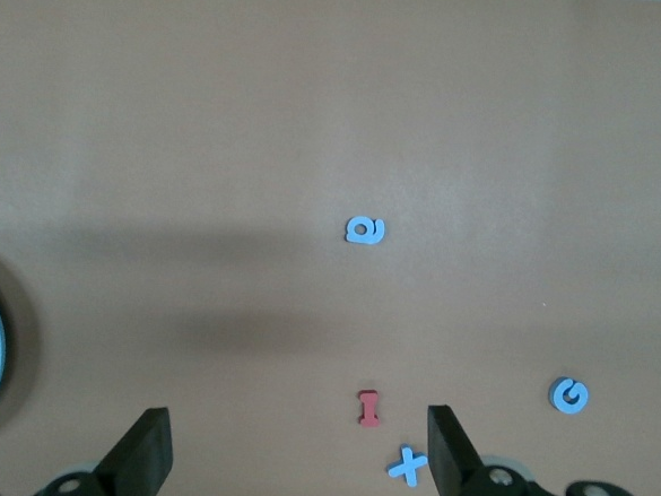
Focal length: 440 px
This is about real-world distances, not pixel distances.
[INFO] pixel (274, 390) / pixel (319, 115) distance: 249 mm
[INFO] pixel (27, 434)–pixel (96, 173) distance: 247 mm
[INFO] pixel (27, 434) range from camera: 392 mm
[INFO] camera-to-pixel (92, 154) distance: 383 mm
[INFO] pixel (614, 330) depth from viewpoint: 400 mm
[INFO] pixel (96, 173) distance from viewpoint: 384 mm
[INFO] pixel (614, 330) to pixel (92, 154) straight line: 498 mm
[INFO] pixel (240, 325) depth from viewpoint: 392 mm
